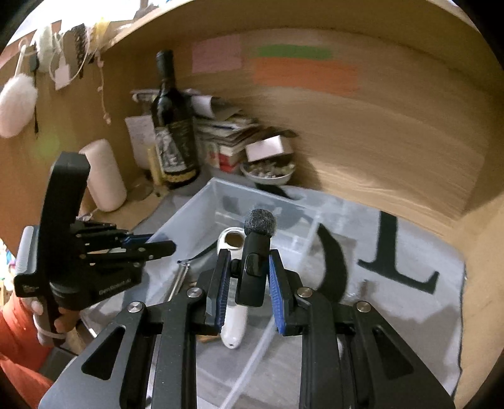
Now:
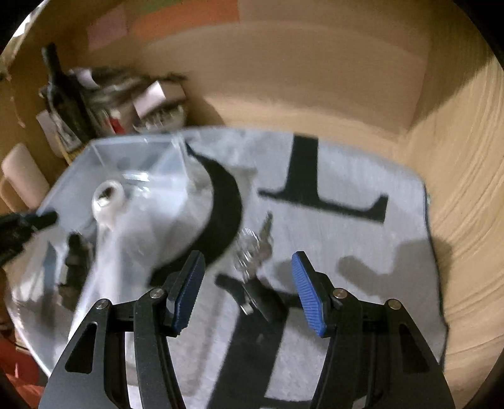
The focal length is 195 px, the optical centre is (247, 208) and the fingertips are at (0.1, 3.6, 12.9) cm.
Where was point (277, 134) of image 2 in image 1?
[368, 210]
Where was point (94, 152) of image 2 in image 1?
[212, 188]
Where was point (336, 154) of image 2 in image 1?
[409, 235]
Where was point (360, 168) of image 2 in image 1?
[424, 248]
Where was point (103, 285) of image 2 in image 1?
[225, 327]
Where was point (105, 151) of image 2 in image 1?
[224, 191]
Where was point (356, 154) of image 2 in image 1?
[422, 236]
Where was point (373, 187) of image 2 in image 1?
[430, 265]
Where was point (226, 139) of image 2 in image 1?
[330, 206]
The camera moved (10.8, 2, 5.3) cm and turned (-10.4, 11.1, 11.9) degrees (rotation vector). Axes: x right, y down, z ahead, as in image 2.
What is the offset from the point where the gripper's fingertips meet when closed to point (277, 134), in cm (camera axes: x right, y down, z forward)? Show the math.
In image 1: (368, 210)
Lens distortion: too large to triangulate
Depth ~ 30.4 cm
Right of the camera ~ 4.9 cm
Down from the camera ~ -12.3 cm
Offset = (right, down, depth) - fingertips = (4.9, -12.3, 30.4) - (0.1, 3.6, 12.9) = (4.8, -15.9, 17.5) cm
Between the fingers? no
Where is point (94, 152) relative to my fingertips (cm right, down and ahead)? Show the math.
In image 1: (212, 188)
Lens distortion: too large to triangulate
Depth ~ 20.7 cm
Right of the camera ~ -22.2 cm
Down from the camera ~ -8.1 cm
Offset = (right, down, depth) - fingertips = (-22.2, -8.1, 20.7) - (0.1, 3.6, 12.9) = (-22.3, -11.7, 7.8) cm
Between the fingers? no
